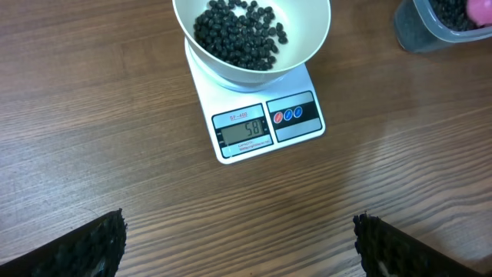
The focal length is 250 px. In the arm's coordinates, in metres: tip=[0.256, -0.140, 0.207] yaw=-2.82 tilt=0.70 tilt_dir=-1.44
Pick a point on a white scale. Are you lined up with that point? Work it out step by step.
White scale: pixel (261, 122)
Spot straight below the gripper: (217, 206)
Gap right in the image ≈ 0.051 m
Gap up in the image ≈ 0.103 m
Image right, in the arm's axes = (cos(yaw), sin(yaw)) = (cos(-2.82), sin(-2.82)) = (-0.949, -0.316)
Image up, in the arm's axes = (-sin(yaw), cos(yaw)) = (0.316, -0.949)
Move = gap right × image right + gap up × image up = 0.051 × (-0.949, -0.316) + 0.103 × (0.316, -0.949) = (-0.016, -0.114) m
New position = tip + move = (0.256, -0.140) + (-0.016, -0.114) = (0.240, -0.254) m
Length of the move = √((-0.016)² + (-0.114)²) = 0.115 m
Lined up (within 0.02 m)? 0.115 ≥ 0.02, so no
